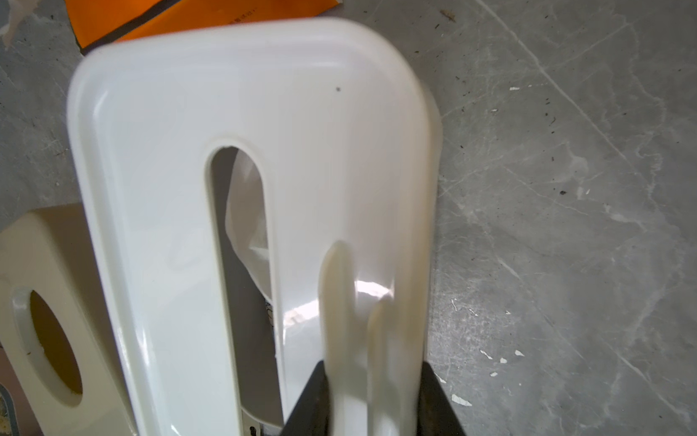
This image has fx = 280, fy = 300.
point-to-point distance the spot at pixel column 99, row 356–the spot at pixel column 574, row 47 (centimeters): 37.6
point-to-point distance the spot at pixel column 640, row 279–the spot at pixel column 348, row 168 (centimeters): 22.3
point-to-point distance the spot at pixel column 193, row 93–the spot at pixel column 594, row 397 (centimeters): 30.2
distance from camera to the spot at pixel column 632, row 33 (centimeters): 15.9
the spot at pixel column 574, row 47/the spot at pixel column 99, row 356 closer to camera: spot at pixel column 574, row 47
